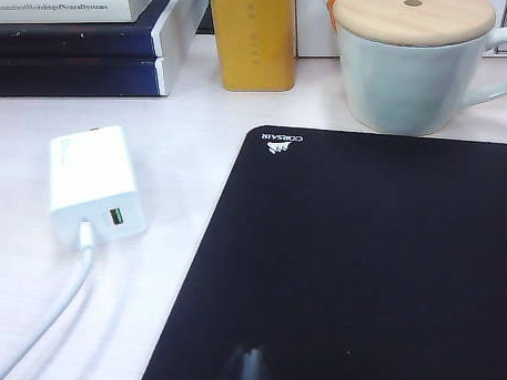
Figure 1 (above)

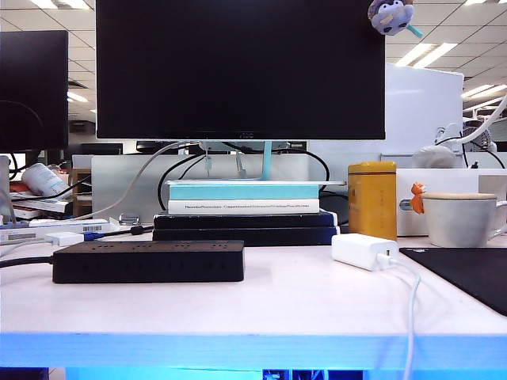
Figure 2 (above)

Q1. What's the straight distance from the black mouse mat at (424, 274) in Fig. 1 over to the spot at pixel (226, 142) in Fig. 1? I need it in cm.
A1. distance from the black mouse mat at (424, 274) in Fig. 1 to the spot at pixel (226, 142) in Fig. 1 is roughly 16.9 centimeters

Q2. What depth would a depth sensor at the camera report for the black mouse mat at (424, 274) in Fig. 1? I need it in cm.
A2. From where the picture was taken, the black mouse mat at (424, 274) in Fig. 1 is about 25.0 centimeters away.

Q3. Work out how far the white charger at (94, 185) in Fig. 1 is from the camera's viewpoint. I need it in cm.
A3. The z-distance from the camera to the white charger at (94, 185) in Fig. 1 is 28.7 centimeters.

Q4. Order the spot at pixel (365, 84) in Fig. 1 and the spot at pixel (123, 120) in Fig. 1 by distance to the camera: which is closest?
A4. Of the spot at pixel (365, 84) in Fig. 1 and the spot at pixel (123, 120) in Fig. 1, the one in front from the camera's view is the spot at pixel (365, 84) in Fig. 1.

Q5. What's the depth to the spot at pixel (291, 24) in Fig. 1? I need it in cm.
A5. Looking through the camera, the spot at pixel (291, 24) in Fig. 1 is about 37.2 centimeters away.

